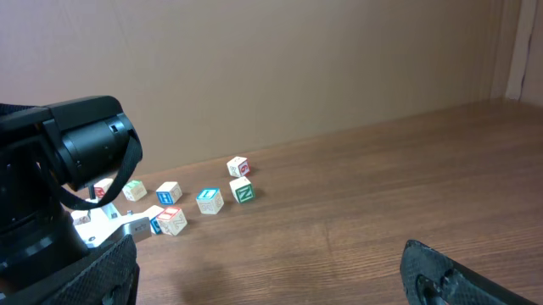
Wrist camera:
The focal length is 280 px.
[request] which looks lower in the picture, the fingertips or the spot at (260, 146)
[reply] The fingertips are lower in the picture.
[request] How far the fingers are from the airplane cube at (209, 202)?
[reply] Distance is 35.6 centimeters.
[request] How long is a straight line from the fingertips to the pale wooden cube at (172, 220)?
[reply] It's 35.5 centimeters.
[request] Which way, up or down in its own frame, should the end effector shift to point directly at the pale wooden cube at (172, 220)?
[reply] It's down.
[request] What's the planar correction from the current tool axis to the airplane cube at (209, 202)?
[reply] It's 9.5 centimeters left and 18.2 centimeters down.
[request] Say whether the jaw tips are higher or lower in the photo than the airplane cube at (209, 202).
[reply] The jaw tips are lower in the photo.
